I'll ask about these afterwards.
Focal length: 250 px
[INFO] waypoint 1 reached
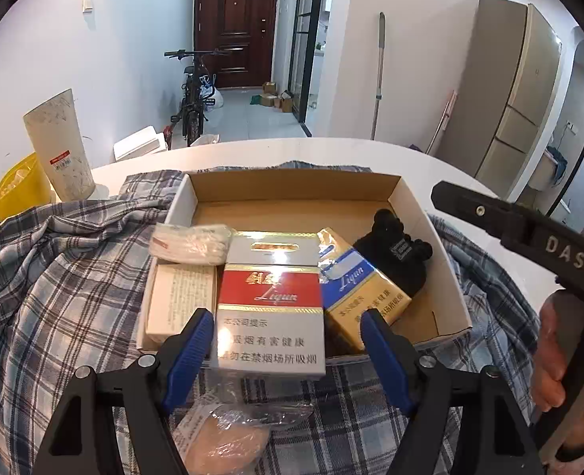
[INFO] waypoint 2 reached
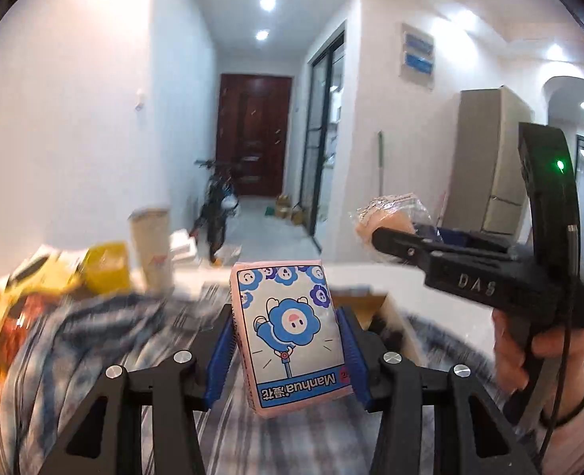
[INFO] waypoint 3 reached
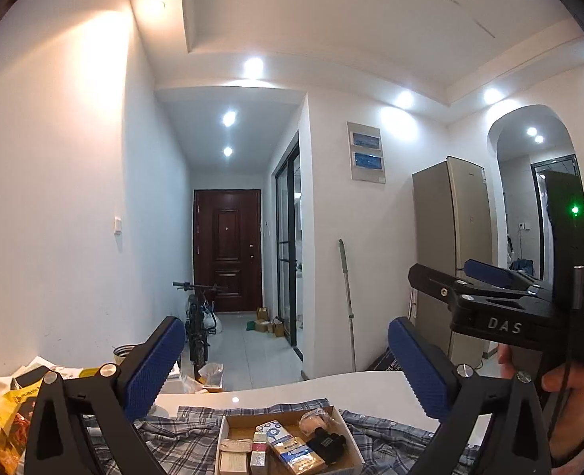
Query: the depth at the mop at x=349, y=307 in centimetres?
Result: Approximately 167.9 centimetres
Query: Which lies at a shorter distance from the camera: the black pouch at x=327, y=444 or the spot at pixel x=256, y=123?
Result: The black pouch at x=327, y=444
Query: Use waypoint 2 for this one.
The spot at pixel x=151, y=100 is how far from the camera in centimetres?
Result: Approximately 110.3 centimetres
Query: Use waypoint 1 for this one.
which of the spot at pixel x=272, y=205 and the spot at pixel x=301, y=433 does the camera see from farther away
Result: The spot at pixel x=272, y=205
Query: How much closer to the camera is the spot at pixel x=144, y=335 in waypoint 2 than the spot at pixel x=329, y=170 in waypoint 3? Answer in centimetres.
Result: 144.2 centimetres
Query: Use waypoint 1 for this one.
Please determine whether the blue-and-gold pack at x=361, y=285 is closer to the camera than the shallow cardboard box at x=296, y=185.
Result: Yes
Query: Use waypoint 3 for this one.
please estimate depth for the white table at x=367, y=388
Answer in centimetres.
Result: Approximately 56.4 centimetres
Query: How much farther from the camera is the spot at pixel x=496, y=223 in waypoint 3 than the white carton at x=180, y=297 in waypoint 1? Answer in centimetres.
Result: 154.4 centimetres
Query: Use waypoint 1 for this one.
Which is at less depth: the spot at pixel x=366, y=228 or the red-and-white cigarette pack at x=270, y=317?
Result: The red-and-white cigarette pack at x=270, y=317
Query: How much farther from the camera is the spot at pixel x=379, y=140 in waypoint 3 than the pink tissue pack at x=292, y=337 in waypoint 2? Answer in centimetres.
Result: 177.5 centimetres
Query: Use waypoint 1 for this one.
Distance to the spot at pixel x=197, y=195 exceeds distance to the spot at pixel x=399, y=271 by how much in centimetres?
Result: Approximately 7.1 centimetres
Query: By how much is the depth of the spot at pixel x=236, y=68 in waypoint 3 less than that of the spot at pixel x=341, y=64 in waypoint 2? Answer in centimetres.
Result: 49.4 centimetres
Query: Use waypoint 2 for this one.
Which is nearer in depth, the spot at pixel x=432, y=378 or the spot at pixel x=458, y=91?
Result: The spot at pixel x=432, y=378
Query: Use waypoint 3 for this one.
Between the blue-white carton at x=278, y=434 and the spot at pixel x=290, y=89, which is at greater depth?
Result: The spot at pixel x=290, y=89
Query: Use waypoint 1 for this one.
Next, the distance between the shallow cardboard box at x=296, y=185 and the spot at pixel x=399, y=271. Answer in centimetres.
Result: Approximately 13.9 centimetres
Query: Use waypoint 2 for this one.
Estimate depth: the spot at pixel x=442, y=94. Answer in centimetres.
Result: Approximately 138.5 centimetres
